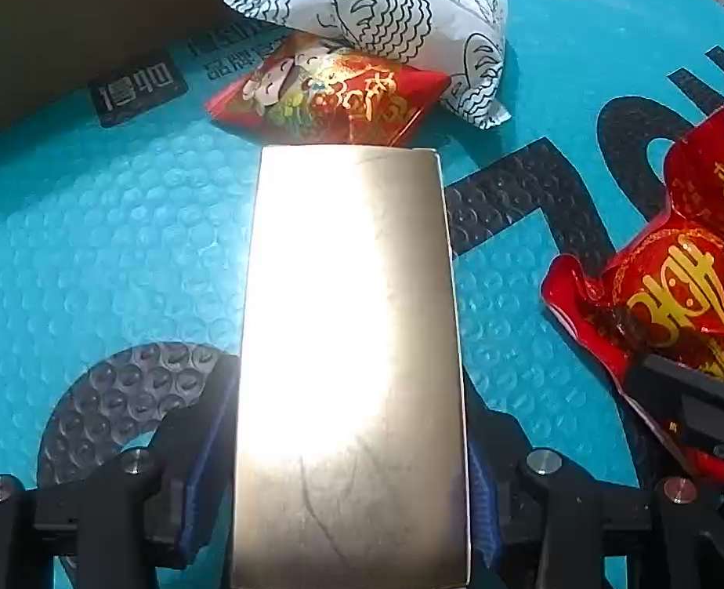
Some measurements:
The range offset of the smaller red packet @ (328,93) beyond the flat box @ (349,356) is 4 centimeters.
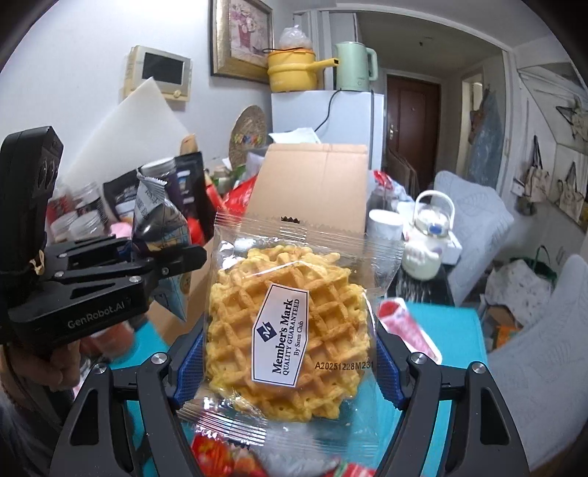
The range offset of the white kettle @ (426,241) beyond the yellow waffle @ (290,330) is 32 centimeters.
